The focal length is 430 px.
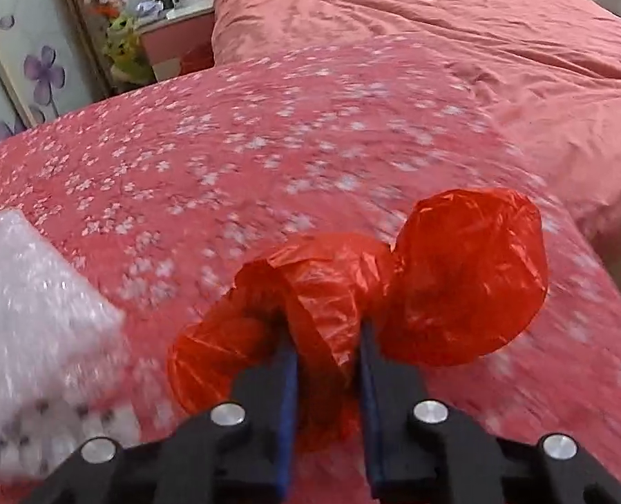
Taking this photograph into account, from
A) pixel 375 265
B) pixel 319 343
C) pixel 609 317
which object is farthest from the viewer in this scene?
pixel 609 317

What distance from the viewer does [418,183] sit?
8.45 inches

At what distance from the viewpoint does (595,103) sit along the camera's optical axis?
25.76 inches

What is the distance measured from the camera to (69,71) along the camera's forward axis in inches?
69.90

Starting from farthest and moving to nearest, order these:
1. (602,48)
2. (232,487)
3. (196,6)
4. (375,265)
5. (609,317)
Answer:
(196,6) → (602,48) → (609,317) → (375,265) → (232,487)

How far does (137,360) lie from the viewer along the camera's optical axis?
0.17m

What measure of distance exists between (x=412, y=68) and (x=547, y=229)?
18.8cm

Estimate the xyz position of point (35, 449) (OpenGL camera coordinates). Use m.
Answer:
(-0.114, -0.083, -0.135)

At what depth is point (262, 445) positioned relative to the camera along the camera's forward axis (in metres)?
0.07

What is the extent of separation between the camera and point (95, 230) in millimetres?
235

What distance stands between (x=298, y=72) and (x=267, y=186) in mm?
146

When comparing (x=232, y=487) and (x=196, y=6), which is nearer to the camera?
(x=232, y=487)

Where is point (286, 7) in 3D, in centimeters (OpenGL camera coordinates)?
(-9.4, 86.6, -133.6)

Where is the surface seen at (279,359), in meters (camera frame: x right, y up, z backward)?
(-0.007, -0.025, -0.096)

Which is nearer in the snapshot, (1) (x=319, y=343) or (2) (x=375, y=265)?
(1) (x=319, y=343)

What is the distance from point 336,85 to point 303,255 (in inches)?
8.85

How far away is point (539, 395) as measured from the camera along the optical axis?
0.430ft

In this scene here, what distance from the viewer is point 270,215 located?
21.7cm

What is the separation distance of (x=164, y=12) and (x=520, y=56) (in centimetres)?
165.1

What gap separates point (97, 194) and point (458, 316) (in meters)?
0.24

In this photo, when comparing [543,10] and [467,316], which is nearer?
[467,316]

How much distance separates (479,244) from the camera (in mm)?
120

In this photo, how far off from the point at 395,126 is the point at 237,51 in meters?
1.07
